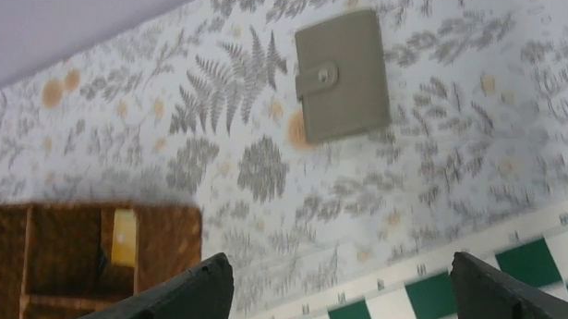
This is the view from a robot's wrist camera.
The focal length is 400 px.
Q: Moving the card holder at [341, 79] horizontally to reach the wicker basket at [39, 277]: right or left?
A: left
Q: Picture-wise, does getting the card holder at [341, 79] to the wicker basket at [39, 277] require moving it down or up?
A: down
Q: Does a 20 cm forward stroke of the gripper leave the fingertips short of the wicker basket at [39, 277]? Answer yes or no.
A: no
